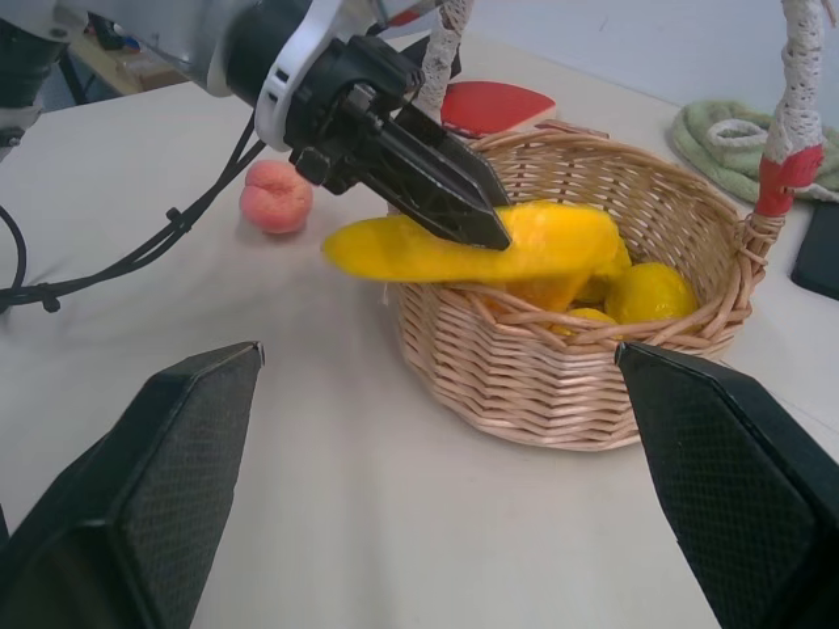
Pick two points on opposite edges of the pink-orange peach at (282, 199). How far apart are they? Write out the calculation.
Physical size ≈ 5.0 cm
Endpoints: (243, 190), (311, 206)
Size in the image = √((311 − 243)² + (206 − 190)²) = 70 px
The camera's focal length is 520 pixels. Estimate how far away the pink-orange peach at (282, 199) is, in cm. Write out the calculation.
Distance from the camera = focal length × physical size / size in the image = 520 × 5.0 / 70 = 37.1 cm
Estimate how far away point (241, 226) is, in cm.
41.5
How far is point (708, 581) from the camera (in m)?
0.07
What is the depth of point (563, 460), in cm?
26.6
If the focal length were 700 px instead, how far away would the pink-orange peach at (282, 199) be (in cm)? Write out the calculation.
Distance from the camera = focal length × physical size / size in the image = 700 × 5.0 / 70 = 50.0 cm
